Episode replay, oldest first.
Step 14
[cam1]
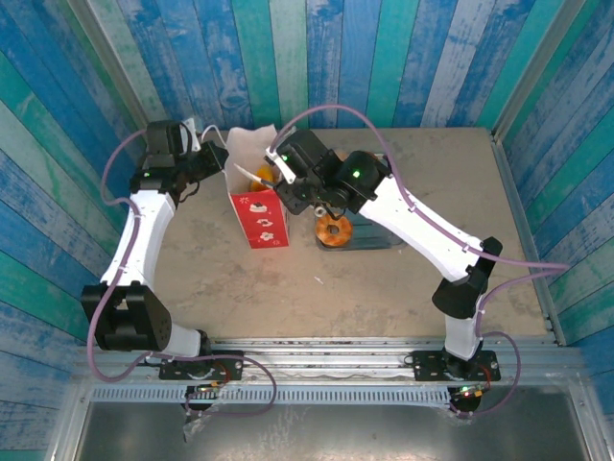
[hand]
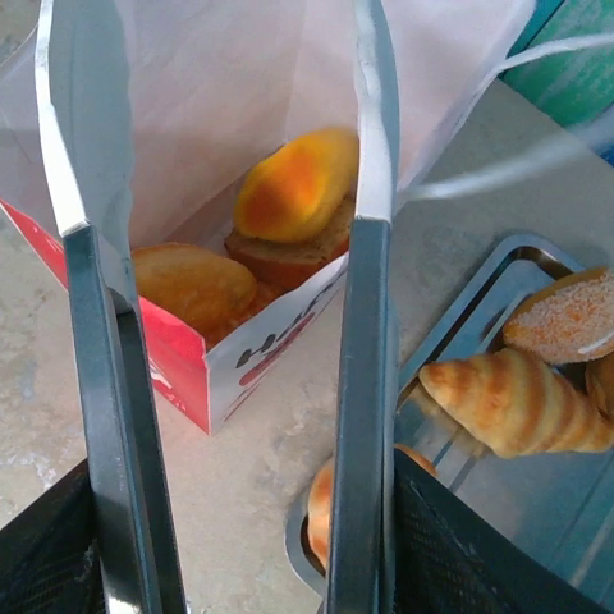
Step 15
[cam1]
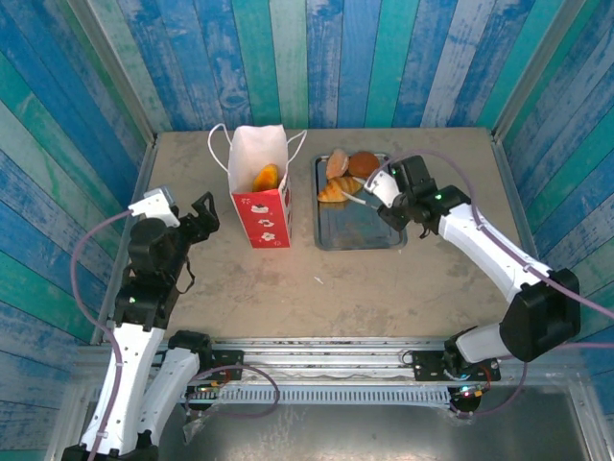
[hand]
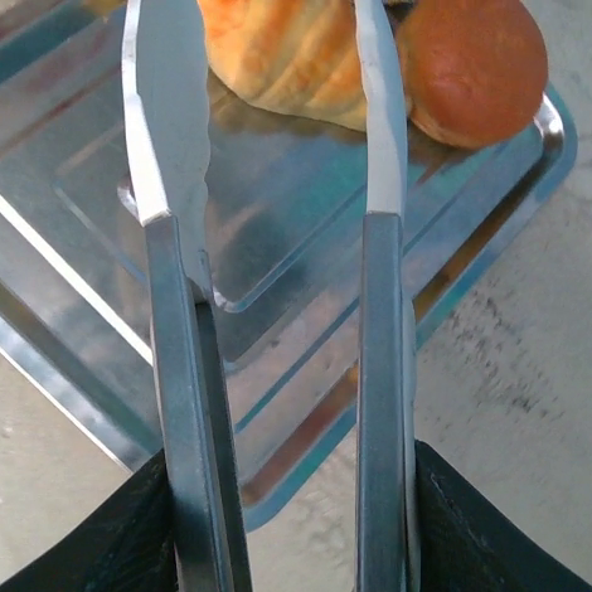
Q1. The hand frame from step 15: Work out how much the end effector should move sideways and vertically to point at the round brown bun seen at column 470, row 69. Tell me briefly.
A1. I'd say 94 mm to the right and 60 mm up.

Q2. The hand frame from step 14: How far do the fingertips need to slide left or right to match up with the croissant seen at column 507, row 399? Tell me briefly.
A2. 189 mm to the right, approximately.

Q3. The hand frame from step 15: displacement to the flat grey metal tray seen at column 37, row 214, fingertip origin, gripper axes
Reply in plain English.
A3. 120 mm to the left, 2 mm up and 150 mm forward, gripper frame.

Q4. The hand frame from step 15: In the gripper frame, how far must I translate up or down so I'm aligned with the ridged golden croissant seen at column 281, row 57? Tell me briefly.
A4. Roughly 67 mm up.

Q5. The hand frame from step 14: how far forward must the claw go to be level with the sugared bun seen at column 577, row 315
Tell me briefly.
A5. About 261 mm.

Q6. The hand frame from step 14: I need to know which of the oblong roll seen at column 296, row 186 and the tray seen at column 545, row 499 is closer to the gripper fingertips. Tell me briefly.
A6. Go with the oblong roll.

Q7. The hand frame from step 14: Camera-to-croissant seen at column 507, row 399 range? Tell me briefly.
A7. The depth is 357 mm.

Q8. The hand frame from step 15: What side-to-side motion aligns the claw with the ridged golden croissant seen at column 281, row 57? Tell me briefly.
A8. My estimate is 7 mm to the left.

